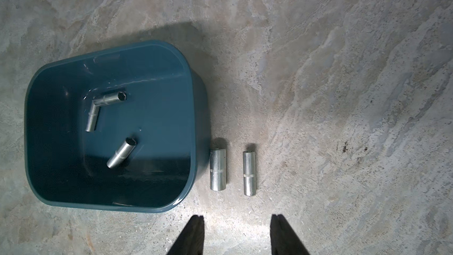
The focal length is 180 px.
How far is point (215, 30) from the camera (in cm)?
22.7
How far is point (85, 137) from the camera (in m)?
0.277
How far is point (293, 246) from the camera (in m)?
0.072
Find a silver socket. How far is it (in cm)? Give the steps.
Position in the image: (218, 154)
Endpoints: (218, 149), (218, 190)
Size in pixels = 190 - 149 = 41 px
Actual size ≈ 4.5 cm
Distance from the camera = focal length × actual size / size in pixels = 180 × 4.5 / 41 = 19.8 cm
